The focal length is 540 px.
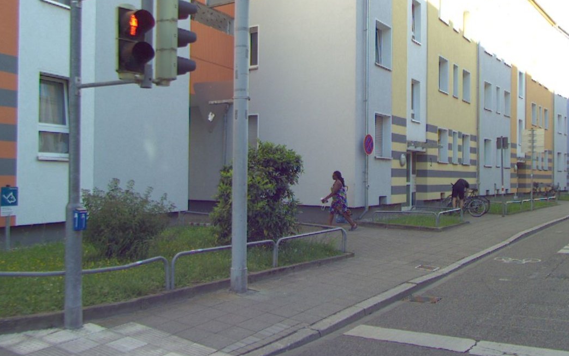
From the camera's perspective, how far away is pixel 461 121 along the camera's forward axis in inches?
949

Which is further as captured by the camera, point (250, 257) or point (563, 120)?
point (563, 120)

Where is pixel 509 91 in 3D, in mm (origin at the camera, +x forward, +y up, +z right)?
(30594, 4766, 12966)

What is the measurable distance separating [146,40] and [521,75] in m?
32.5

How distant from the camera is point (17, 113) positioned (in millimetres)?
9462

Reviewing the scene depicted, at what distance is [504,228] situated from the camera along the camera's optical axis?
14874mm

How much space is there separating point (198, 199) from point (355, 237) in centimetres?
826

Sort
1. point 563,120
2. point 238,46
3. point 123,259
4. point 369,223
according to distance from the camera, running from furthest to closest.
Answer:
point 563,120 > point 369,223 > point 123,259 > point 238,46

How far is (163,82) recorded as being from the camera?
5159 mm

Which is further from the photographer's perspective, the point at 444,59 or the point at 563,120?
the point at 563,120

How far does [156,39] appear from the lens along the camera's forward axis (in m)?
5.09

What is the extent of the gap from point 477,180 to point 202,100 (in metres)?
21.6

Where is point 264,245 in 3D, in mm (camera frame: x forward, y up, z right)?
(9581, -1154, -343)

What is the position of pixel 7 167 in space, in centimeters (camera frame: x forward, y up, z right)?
(930, 17, -472)

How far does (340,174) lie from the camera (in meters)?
14.4

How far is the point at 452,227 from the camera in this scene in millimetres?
14761

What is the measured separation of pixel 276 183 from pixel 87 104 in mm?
4266

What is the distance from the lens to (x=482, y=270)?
30.1 ft

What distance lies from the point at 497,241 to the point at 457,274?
14.7 feet

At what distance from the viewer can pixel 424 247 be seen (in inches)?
447

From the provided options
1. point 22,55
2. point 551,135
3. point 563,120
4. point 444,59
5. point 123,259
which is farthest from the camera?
point 563,120

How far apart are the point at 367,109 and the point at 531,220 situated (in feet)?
21.4

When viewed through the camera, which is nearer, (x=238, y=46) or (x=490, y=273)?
(x=238, y=46)
